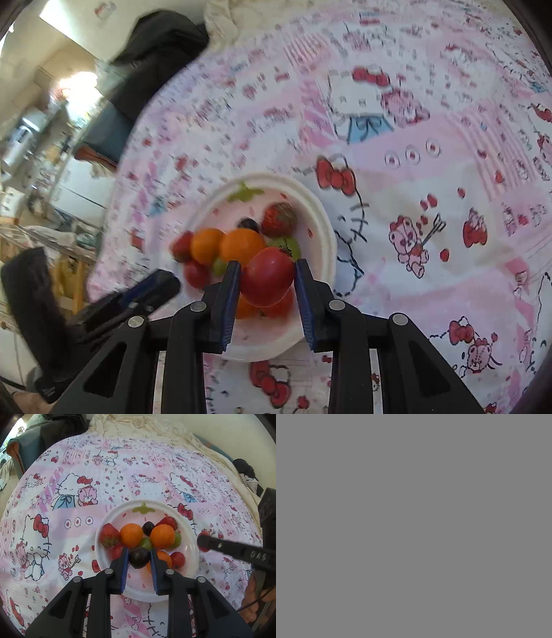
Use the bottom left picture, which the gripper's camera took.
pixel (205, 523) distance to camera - 10 inches
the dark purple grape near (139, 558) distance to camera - 4 inches
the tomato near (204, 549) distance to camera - 5 inches
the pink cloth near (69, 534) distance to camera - 6 inches
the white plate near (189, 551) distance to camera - 8 inches
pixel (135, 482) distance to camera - 11 inches
